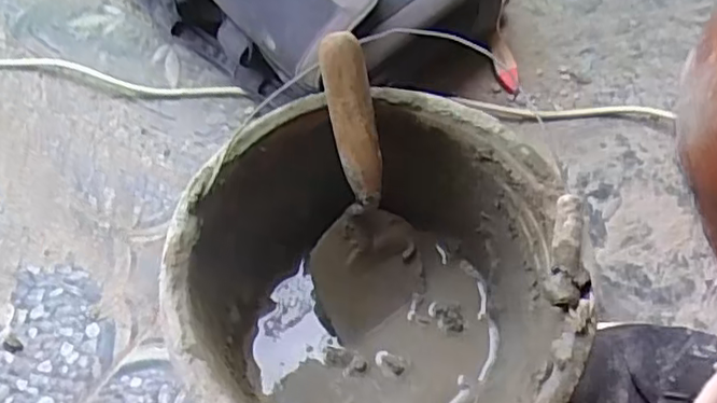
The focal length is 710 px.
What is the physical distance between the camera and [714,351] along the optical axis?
58.2cm

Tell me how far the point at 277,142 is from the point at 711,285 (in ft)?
1.421

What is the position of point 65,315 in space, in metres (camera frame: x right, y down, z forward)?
(-0.264, 0.102, 0.636)

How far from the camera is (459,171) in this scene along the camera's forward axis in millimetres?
558

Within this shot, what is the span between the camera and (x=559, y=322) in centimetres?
44.8

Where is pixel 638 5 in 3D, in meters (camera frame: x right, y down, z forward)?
(0.337, -0.235, 0.851)

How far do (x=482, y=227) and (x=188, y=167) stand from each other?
1.024 feet

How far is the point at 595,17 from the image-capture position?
0.843 metres

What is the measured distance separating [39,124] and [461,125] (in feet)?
1.517

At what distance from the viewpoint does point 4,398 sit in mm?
598

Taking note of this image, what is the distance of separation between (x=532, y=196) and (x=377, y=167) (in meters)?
0.113

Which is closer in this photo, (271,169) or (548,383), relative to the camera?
(548,383)

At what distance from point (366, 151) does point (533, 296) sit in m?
0.161

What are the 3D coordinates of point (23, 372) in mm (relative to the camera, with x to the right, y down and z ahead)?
(-289, 147, 610)

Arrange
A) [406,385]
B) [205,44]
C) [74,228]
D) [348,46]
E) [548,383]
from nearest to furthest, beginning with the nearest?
[548,383] < [348,46] < [406,385] < [74,228] < [205,44]

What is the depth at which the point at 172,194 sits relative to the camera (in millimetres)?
700

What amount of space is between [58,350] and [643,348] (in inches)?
19.76

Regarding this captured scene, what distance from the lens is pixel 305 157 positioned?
543 mm

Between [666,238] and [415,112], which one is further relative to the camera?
[666,238]

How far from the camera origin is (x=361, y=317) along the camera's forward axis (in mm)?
581

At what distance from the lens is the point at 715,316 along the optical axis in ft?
2.124

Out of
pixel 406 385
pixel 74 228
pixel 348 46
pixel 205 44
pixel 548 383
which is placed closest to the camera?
pixel 548 383

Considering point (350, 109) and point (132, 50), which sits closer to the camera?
point (350, 109)
